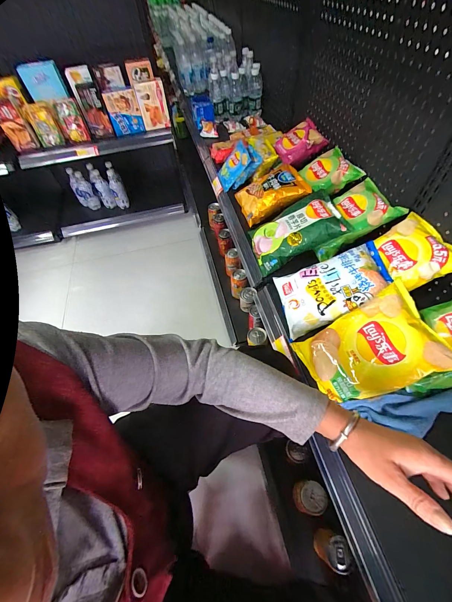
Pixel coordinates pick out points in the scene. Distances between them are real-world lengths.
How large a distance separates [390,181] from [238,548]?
98.1 cm

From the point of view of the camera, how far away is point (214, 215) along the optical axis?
1.12 m

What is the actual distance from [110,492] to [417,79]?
33.19 inches

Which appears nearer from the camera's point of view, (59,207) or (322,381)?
(322,381)

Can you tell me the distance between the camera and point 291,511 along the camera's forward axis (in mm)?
680

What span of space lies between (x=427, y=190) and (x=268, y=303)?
0.40m

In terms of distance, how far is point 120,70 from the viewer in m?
0.97

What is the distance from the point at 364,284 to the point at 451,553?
0.48 m

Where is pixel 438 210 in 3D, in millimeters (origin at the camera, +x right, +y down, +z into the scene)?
(425, -182, 514)

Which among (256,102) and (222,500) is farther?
(256,102)

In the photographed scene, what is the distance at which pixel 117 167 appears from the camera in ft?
3.95

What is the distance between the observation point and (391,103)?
565mm

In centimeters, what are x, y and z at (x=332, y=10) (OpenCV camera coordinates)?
(27.4, -74.8, 66.0)

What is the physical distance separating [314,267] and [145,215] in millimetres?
1020

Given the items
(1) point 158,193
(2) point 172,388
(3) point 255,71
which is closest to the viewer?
(2) point 172,388

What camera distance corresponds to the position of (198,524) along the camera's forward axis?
697mm

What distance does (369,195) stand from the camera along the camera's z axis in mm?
624

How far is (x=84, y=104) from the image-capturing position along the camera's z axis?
3.338ft

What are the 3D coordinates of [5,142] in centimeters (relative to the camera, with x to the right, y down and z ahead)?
(-90.2, -64.9, 104.9)

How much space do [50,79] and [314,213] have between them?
1133 millimetres

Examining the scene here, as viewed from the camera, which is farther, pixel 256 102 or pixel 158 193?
pixel 158 193

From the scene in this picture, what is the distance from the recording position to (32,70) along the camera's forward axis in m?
0.95

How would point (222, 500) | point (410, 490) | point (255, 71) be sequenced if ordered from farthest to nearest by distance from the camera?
1. point (255, 71)
2. point (222, 500)
3. point (410, 490)
